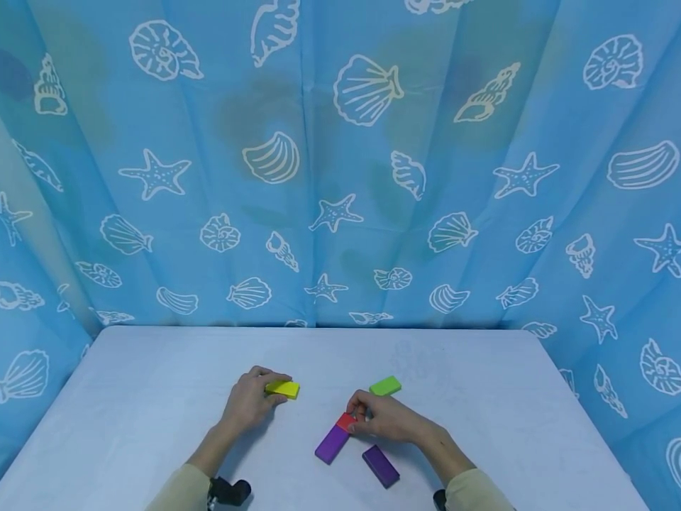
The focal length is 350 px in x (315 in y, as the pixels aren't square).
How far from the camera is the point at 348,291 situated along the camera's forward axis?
0.770 meters

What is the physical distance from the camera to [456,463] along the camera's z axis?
489mm

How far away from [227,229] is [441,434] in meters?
0.512

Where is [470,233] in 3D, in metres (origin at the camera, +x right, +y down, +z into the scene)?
(0.249, -0.047, 0.688)

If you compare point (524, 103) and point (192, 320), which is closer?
point (524, 103)

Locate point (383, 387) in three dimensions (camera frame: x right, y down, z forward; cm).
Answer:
(8.2, 28.5, 68.8)

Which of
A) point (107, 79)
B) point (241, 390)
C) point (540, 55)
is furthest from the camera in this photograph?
point (241, 390)

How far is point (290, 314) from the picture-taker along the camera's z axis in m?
0.799

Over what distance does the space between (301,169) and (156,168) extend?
22.7 centimetres

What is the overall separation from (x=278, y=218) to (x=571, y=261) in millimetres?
600

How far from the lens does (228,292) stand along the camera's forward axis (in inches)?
29.00

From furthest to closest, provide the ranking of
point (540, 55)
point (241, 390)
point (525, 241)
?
point (525, 241) → point (241, 390) → point (540, 55)

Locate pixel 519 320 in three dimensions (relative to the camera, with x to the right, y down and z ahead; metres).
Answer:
(0.434, 0.175, 0.879)

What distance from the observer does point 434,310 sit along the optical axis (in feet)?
2.655

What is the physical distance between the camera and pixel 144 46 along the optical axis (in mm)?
434

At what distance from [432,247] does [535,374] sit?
1.187 feet

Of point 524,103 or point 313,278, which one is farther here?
point 313,278

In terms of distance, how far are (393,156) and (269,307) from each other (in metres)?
0.451

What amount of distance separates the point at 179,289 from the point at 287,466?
420mm

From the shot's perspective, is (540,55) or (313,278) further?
(313,278)

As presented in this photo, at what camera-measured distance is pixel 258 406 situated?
1.917 feet

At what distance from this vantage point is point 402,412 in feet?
1.860

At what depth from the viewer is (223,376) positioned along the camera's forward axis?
27.90 inches
